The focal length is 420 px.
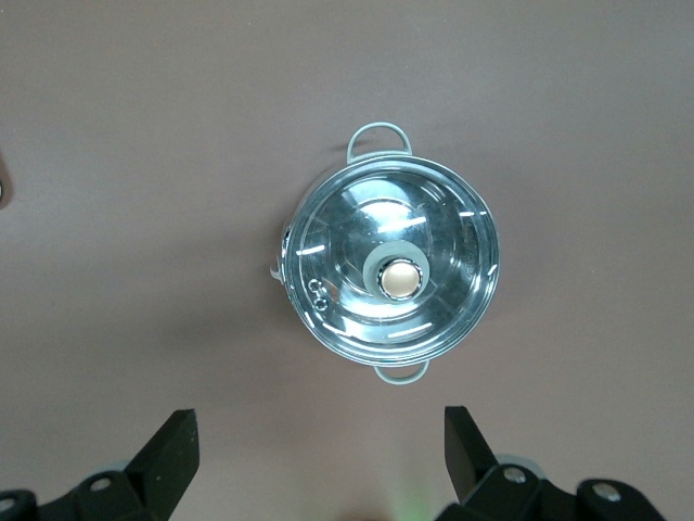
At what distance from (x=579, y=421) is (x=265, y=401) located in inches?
19.75

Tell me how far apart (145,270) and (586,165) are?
0.634m

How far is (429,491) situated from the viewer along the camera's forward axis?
686mm

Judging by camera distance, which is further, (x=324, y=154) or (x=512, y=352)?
(x=512, y=352)

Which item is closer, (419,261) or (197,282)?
(419,261)

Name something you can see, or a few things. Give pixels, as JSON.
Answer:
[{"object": "glass lid", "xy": [392, 271]}]

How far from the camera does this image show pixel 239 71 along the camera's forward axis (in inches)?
21.13

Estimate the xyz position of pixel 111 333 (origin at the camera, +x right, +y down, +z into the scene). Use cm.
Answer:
(-34.7, 10.4, 60.6)

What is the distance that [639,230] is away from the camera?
0.604m

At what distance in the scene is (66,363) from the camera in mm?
613

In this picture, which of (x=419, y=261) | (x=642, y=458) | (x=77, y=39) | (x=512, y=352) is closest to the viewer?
(x=419, y=261)

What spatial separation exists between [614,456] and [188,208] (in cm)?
77.5

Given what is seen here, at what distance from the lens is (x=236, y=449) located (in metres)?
0.655

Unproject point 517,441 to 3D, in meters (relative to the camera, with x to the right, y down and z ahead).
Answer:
(0.271, 0.289, 0.672)

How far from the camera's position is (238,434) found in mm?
649

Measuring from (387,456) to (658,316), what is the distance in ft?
1.546

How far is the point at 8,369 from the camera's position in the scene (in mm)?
611

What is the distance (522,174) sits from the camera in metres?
0.579
